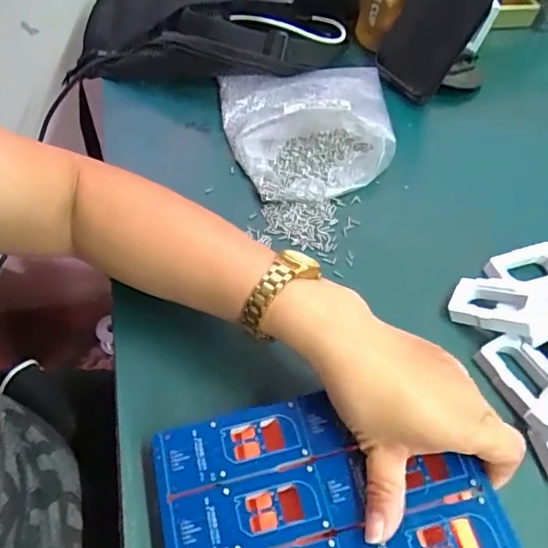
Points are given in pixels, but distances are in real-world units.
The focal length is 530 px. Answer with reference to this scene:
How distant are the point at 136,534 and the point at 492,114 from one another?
667 millimetres

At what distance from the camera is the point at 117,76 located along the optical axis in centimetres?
56.8

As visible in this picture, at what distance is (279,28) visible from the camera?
556mm

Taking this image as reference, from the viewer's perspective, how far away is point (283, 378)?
1.263 ft

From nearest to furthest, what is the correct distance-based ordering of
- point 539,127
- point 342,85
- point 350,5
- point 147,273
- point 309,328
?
point 309,328, point 147,273, point 342,85, point 350,5, point 539,127

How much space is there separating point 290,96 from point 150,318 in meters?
0.290

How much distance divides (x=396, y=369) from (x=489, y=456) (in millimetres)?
70

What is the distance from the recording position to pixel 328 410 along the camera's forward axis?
0.347 meters

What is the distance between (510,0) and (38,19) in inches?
23.07

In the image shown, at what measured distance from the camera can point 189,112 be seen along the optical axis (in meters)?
0.539

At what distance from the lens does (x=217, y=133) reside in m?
0.529

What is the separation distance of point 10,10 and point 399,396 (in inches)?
25.32

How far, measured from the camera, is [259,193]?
1.577 feet

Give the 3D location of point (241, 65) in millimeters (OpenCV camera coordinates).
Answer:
(-33, -210, 527)

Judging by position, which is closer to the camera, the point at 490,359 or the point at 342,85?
the point at 490,359

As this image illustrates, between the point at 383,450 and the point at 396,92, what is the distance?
404 mm

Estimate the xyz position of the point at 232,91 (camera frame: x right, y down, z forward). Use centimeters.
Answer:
(-4.4, -19.3, 55.2)

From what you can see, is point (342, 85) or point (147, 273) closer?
point (147, 273)

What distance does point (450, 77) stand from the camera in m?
0.585

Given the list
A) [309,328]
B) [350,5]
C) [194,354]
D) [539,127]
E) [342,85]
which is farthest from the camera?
[539,127]

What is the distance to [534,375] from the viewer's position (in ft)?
1.316

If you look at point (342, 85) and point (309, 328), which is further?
point (342, 85)

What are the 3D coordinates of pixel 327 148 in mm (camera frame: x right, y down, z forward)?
(52, -123, 522)
